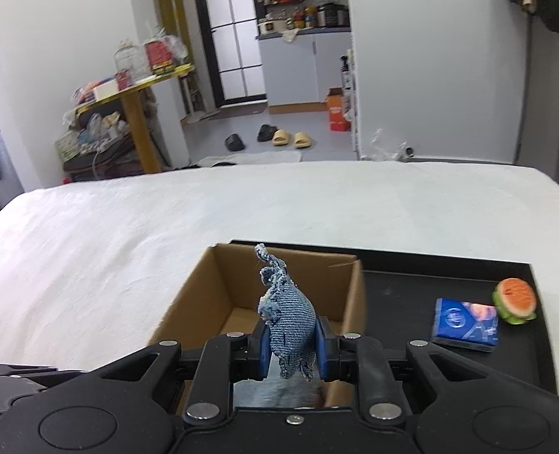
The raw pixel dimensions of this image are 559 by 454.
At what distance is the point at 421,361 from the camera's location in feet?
0.241

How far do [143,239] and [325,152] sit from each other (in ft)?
4.804

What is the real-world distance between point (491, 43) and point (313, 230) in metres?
1.424

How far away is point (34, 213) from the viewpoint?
790 mm

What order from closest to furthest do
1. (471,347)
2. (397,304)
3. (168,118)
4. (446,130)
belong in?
(471,347) < (397,304) < (446,130) < (168,118)

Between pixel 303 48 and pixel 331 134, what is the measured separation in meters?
0.877

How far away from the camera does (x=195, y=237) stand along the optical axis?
1.713ft

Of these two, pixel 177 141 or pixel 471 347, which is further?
pixel 177 141

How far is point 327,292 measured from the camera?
0.977 feet

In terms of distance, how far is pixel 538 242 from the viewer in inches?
14.22

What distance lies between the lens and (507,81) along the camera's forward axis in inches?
43.76

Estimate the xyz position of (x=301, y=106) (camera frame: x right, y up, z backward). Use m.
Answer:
(0.181, 1.061, -2.593)

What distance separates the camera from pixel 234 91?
10.096 feet

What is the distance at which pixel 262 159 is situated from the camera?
5.846 feet

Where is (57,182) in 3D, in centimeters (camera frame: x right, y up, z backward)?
(-119.1, 26.0, -134.5)

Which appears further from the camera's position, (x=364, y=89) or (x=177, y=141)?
(x=177, y=141)

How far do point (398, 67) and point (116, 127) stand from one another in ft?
4.712

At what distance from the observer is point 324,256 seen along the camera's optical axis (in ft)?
0.908

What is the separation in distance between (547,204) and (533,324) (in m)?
0.325

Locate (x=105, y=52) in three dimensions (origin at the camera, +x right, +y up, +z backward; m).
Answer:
(-0.985, 0.997, -1.339)

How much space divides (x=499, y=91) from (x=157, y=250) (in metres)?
1.632

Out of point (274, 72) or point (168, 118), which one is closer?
point (168, 118)

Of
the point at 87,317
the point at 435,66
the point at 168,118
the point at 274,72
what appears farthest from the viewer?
the point at 274,72
